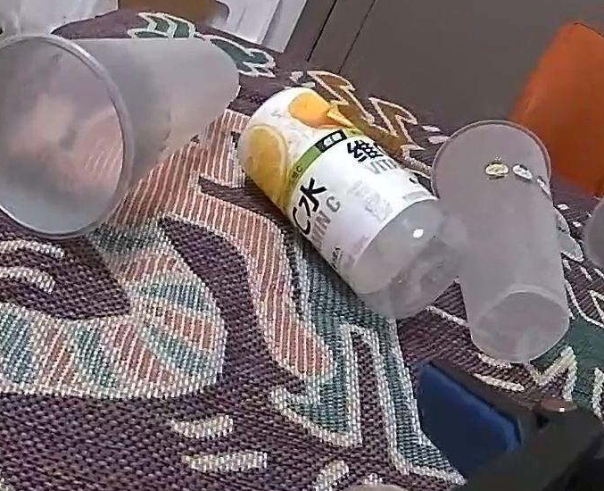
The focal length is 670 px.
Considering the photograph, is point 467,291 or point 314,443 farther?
point 467,291

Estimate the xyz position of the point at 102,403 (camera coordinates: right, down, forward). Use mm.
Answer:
(-67, 55, 216)

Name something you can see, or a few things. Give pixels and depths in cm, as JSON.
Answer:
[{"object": "patterned cloth", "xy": [121, 344], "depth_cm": 24.1}, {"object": "large frosted cup", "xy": [86, 138], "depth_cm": 24.2}, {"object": "orange-label bottle", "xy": [344, 201], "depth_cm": 30.9}, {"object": "smaller frosted cup", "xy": [505, 254], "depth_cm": 34.6}]

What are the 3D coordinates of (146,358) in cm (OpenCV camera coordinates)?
(-5.7, 4.2, 24.0)

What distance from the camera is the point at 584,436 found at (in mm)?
92

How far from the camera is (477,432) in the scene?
117 mm

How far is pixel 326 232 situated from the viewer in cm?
31.7

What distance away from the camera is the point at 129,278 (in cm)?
27.4

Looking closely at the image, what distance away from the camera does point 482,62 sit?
1.76 m

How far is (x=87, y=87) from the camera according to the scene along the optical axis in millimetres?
233

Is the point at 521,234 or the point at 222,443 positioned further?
the point at 521,234

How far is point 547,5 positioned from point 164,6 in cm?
104.3

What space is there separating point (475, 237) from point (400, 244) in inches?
3.50

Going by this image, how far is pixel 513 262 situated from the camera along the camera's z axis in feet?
1.11

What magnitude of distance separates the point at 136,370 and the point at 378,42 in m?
1.63

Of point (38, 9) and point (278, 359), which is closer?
point (278, 359)

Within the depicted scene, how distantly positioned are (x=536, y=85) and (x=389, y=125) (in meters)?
0.36

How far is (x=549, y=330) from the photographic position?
1.090 ft
